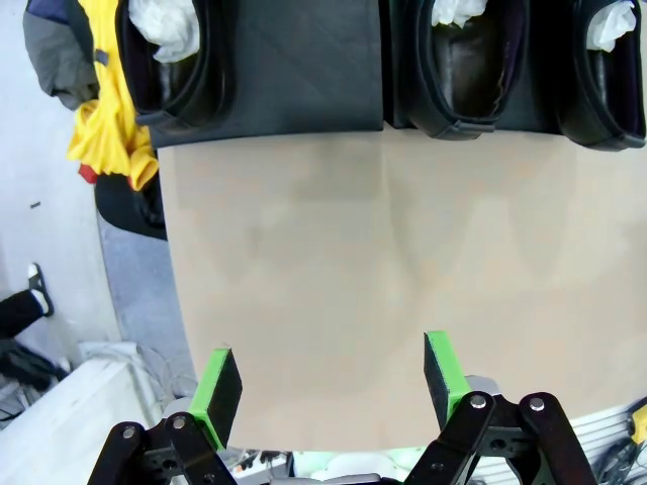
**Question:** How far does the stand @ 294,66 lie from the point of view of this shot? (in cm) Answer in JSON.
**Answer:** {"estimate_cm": 27.6}

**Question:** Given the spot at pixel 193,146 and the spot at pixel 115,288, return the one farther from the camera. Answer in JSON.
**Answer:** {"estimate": "spot at pixel 115,288"}

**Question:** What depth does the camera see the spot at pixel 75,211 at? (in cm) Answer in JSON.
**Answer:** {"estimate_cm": 136.8}

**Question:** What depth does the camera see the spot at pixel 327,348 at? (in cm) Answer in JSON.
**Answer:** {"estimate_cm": 41.0}

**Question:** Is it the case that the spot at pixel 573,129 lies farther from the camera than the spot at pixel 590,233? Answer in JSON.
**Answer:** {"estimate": false}

